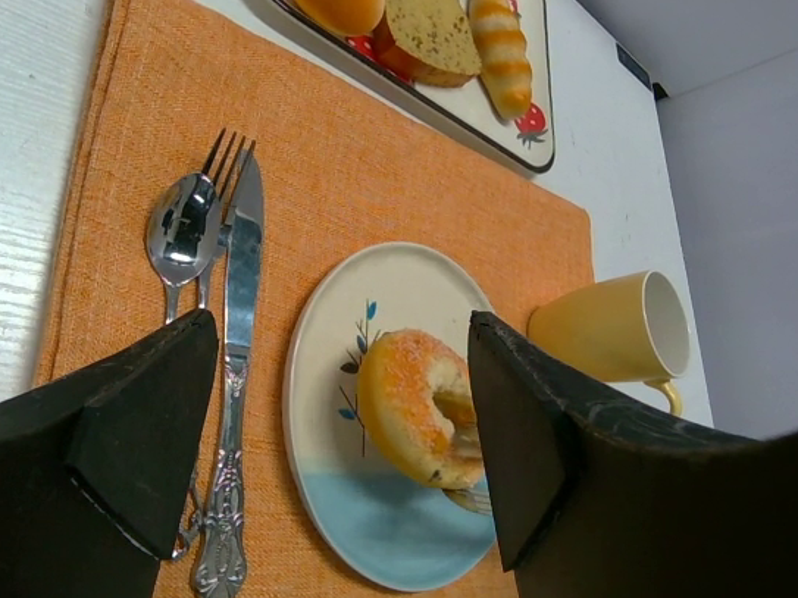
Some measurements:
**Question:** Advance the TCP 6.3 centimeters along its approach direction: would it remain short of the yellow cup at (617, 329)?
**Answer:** Yes

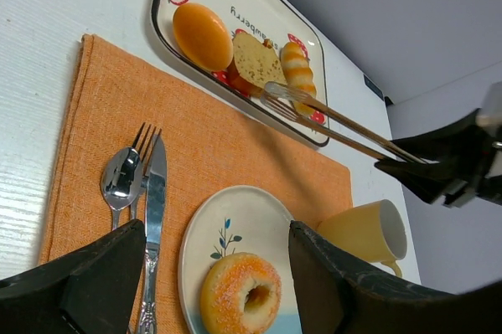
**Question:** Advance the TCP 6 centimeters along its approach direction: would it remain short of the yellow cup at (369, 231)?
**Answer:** Yes

